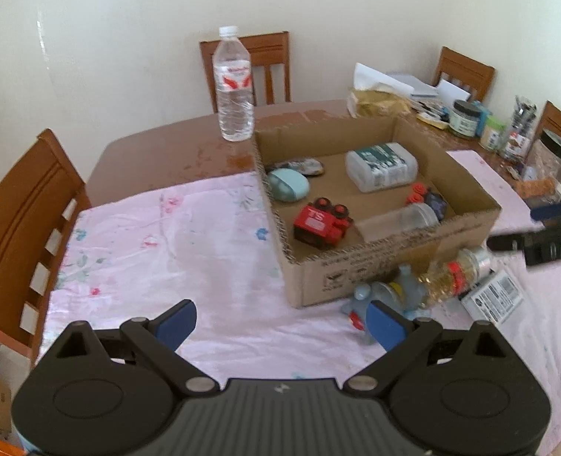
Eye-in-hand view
From where the picture was taken, the surface at (331, 172) is about 0.40 m away.
The depth offset of the surface at (307, 69) relative to the surface at (357, 213) is 0.85 m.
The depth of the surface at (95, 372) is 0.05 m.
The camera sees the surface at (359, 186) at a depth of 0.37 m.
